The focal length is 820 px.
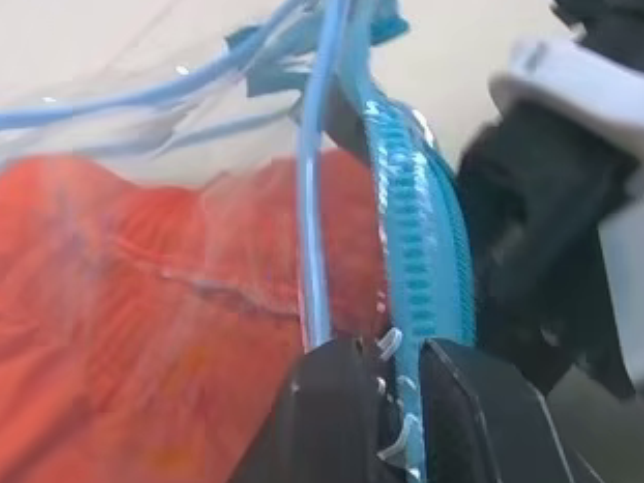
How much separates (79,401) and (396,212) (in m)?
0.09

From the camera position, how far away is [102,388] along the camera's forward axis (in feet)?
0.55

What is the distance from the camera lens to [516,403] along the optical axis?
0.07 m

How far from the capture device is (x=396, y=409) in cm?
9.8

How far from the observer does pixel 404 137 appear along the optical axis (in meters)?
0.13

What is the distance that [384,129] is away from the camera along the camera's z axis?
130 mm

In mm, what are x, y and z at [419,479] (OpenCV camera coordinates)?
(11, 27, 90)

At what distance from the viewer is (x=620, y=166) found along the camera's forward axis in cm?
13.6

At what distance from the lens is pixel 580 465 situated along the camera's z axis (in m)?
0.07

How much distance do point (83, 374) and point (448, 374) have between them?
112 mm

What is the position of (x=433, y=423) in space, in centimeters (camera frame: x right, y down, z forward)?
(1.1, 1.8, 8.0)

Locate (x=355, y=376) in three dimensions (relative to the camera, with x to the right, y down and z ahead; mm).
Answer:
(3, 13, 80)

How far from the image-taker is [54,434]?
0.17 meters

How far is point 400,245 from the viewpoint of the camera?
0.377 ft
